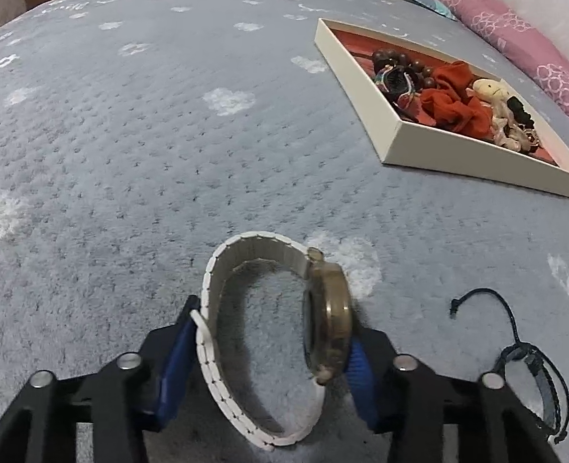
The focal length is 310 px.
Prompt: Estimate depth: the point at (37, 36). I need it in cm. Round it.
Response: Around 29 centimeters.

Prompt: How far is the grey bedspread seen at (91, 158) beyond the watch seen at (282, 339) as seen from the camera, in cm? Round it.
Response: Depth difference is 4 centimeters.

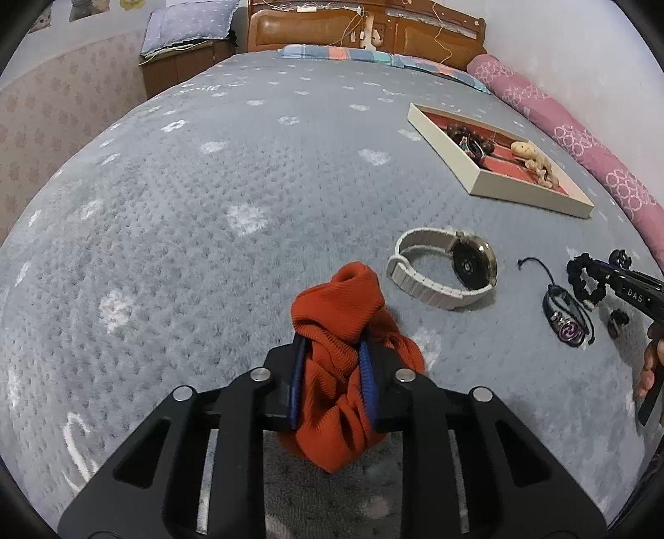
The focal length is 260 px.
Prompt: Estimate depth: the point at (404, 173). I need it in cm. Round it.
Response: Around 27 centimeters.

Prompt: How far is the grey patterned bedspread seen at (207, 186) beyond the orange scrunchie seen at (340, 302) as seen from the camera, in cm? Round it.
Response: Depth difference is 11 centimeters.

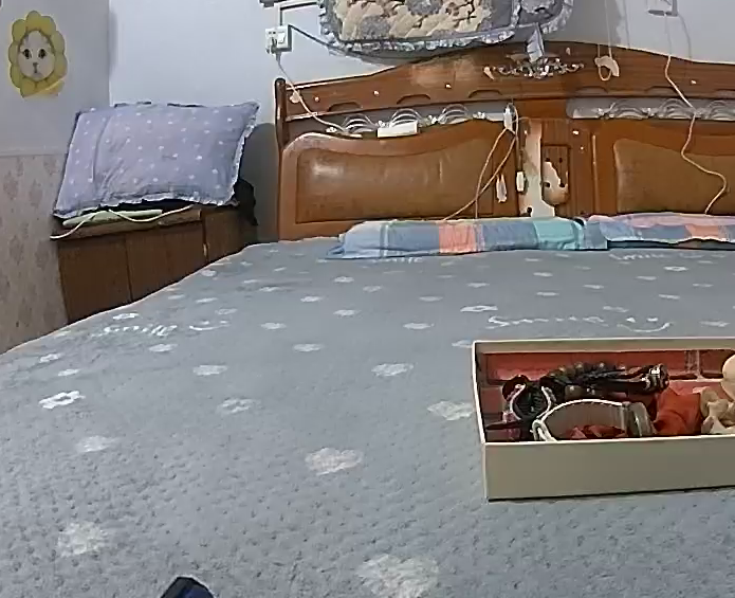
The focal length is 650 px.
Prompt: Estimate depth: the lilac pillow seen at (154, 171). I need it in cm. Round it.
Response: Around 200 centimeters.

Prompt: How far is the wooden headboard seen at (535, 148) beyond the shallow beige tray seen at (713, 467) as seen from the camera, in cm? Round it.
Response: Depth difference is 167 centimeters.

